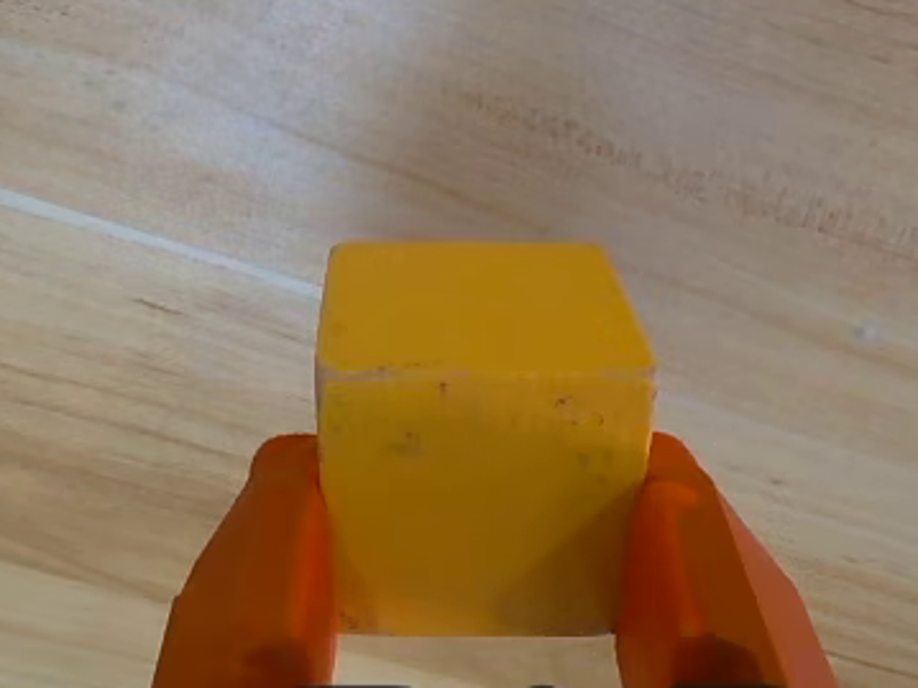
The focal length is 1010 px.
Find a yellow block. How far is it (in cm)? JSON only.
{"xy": [484, 367], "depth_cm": 12.1}
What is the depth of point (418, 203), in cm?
19.5
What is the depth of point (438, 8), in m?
0.18
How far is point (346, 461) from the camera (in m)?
0.13
